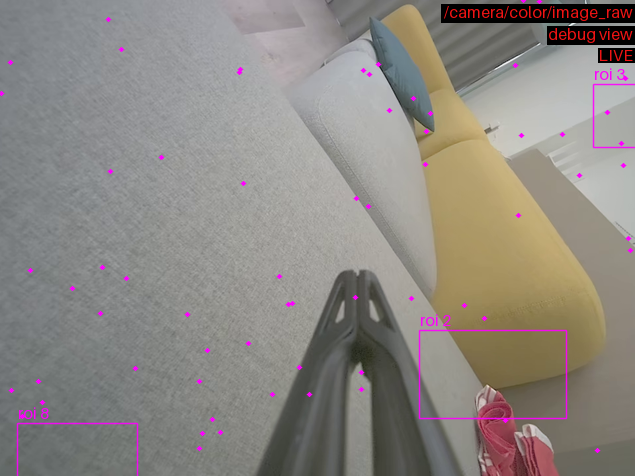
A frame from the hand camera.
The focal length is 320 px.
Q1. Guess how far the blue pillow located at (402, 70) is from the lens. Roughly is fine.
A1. 1.57m.

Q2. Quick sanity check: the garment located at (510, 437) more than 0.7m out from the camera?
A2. Nope.

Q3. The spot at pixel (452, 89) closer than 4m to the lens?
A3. Yep.

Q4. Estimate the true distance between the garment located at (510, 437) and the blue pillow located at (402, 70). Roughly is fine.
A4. 1.60m.

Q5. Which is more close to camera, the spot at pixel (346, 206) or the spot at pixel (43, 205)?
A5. The spot at pixel (43, 205).

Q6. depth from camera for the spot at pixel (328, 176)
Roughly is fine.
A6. 0.40m.

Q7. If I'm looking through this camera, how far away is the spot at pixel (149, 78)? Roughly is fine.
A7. 0.22m.

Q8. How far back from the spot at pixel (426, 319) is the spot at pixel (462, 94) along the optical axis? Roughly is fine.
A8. 2.77m.

